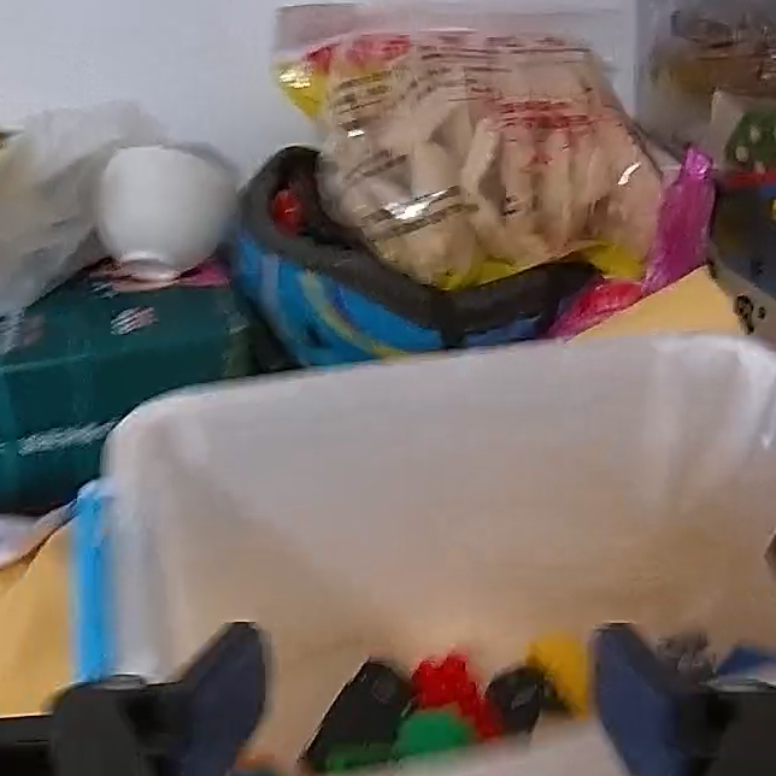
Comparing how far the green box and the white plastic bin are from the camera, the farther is the green box.
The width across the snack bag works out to 202 mm.
